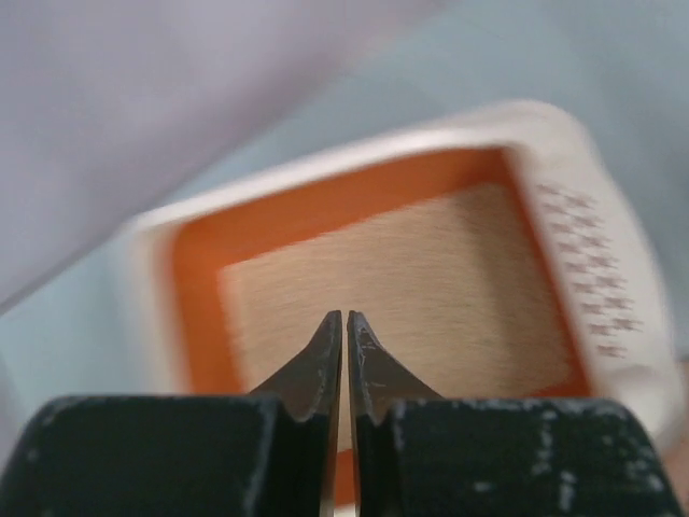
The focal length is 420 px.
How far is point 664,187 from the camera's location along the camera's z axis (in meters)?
0.41

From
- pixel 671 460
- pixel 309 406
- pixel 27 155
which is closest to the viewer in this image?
pixel 309 406

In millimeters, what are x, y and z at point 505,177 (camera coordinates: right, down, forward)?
(144, -77, 384)

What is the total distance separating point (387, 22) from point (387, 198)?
22.2 centimetres

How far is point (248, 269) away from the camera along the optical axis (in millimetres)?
438

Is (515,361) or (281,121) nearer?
(515,361)

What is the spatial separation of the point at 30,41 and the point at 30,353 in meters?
0.35

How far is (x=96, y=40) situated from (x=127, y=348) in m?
0.30

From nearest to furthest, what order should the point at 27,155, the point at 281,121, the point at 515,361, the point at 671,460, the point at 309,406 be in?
the point at 309,406 → the point at 671,460 → the point at 27,155 → the point at 515,361 → the point at 281,121

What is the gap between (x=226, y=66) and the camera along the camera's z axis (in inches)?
15.42

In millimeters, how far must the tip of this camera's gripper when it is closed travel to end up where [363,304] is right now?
271

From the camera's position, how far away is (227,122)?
462 mm

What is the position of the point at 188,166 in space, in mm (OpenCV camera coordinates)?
(-183, -109, 480)

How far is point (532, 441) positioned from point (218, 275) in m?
0.42

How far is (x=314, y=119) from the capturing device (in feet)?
1.52

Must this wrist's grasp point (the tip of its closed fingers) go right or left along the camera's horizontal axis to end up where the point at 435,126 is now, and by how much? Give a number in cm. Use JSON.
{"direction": "right", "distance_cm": 6.3}

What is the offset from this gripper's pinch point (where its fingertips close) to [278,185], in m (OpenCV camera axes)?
(-0.046, -0.070, 0.139)

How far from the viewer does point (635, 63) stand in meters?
0.43

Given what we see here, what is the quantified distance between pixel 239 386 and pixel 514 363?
0.27 metres

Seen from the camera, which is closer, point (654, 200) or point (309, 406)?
point (309, 406)

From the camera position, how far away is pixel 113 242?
47.6 cm

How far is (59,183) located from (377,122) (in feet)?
1.04

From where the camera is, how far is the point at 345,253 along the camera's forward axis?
0.43 metres

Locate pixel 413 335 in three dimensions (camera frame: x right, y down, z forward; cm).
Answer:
(6.4, 7.2, 40.9)

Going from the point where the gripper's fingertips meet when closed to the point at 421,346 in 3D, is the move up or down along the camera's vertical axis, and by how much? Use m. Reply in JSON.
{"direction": "down", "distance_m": 0.064}

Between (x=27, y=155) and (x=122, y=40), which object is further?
(x=27, y=155)

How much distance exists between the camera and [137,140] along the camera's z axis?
0.40 m
